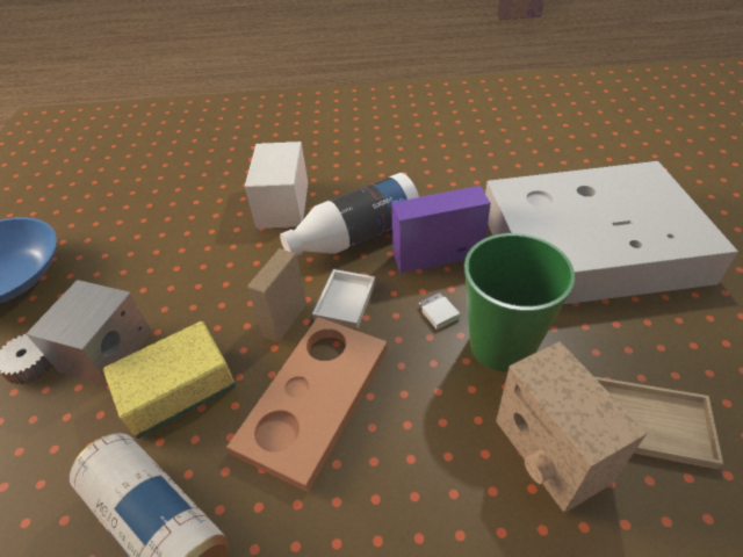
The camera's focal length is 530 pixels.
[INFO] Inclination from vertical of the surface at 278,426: 90°
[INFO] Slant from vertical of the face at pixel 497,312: 7°
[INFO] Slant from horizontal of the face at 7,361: 0°
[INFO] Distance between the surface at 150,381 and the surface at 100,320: 79 millimeters
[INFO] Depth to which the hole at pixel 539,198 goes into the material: 5 millimeters
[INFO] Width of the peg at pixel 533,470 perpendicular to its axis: 21 millimeters
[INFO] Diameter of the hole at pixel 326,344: 39 millimeters
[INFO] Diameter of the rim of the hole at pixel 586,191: 21 millimeters
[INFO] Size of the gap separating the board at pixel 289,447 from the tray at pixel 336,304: 5 millimeters
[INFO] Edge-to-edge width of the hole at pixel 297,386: 23 millimeters
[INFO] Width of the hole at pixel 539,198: 30 millimeters
